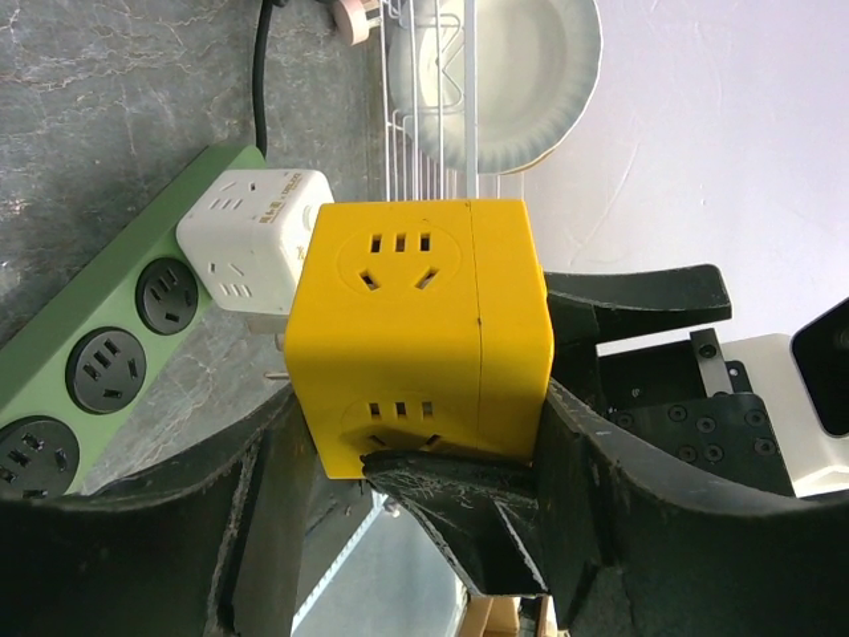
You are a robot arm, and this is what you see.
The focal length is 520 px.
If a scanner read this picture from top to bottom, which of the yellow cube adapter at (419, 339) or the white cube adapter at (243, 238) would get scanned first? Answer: the white cube adapter
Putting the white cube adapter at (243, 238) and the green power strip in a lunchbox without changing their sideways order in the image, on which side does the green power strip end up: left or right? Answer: left
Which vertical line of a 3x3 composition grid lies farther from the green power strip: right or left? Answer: right
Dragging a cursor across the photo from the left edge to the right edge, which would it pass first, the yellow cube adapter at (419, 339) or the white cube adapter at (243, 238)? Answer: the white cube adapter
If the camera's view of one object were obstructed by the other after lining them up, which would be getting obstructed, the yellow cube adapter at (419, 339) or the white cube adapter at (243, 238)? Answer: the white cube adapter
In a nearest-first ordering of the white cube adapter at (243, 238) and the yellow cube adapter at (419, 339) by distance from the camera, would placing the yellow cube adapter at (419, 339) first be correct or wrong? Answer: correct
